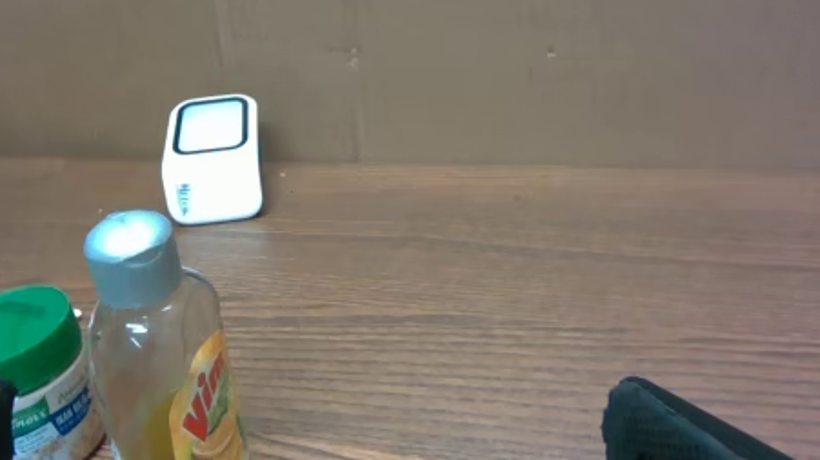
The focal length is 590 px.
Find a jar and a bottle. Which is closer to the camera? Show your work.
Jar: pixel (11, 339), depth ≈ 29.0 cm
Bottle: pixel (160, 371), depth ≈ 21.4 cm
Depths: 21.4 < 29.0
Closer to the camera: bottle
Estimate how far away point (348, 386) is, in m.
0.35
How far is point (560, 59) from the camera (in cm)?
55.3
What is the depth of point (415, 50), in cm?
58.8
